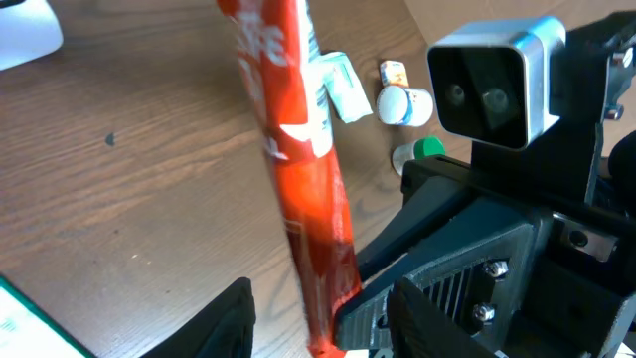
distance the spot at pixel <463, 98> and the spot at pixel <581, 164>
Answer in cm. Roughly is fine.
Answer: approximately 5 centimeters
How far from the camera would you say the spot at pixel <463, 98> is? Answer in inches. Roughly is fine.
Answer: approximately 5 inches
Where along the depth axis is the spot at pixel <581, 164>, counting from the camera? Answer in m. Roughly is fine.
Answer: approximately 0.12 meters
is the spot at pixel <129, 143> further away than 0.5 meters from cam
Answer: no
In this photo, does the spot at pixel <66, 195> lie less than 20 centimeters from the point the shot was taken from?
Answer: no
